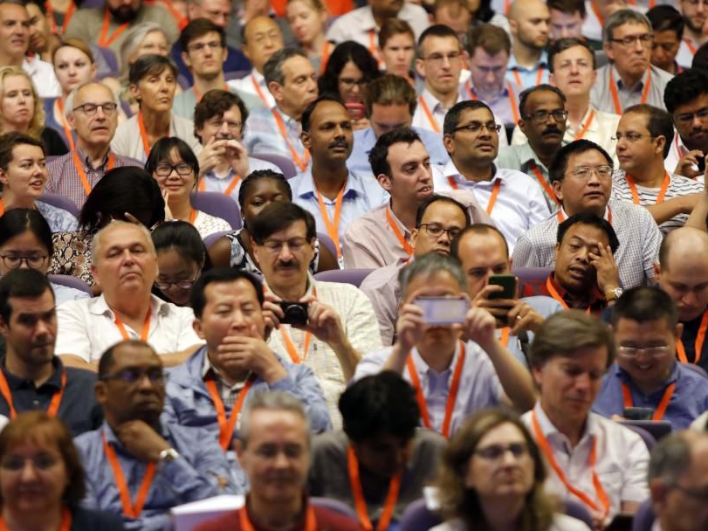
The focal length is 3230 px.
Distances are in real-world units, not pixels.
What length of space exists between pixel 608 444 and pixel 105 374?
1.33 m

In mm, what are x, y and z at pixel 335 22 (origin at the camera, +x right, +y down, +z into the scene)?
(-104, -1379, 18300)

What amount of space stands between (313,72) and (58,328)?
5799 mm

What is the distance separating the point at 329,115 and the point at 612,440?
5566 mm

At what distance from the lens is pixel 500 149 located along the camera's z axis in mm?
14568

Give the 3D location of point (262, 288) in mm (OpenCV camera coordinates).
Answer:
(-265, 67, 9345)

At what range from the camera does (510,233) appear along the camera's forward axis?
43.3 ft

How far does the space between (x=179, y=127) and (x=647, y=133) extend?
2.64 metres

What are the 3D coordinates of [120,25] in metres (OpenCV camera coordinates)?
(-1.28, -1.31, 17.68)

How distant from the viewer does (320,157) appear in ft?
44.8

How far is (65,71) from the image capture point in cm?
1555

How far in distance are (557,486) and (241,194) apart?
4.48m

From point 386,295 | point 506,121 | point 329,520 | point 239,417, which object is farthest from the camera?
point 506,121

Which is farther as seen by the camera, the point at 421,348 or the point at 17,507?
the point at 421,348

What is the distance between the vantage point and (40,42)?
16.9m

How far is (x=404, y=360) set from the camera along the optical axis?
29.0ft

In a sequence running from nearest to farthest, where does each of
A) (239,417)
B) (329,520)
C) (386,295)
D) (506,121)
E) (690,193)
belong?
(329,520)
(239,417)
(386,295)
(690,193)
(506,121)

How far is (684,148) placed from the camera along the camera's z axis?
47.5 ft

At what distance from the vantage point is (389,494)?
801cm

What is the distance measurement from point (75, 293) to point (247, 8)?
24.2 ft

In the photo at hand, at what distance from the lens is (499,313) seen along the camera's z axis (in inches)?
376

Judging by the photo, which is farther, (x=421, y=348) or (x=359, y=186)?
(x=359, y=186)

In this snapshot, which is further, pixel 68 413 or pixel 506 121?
pixel 506 121
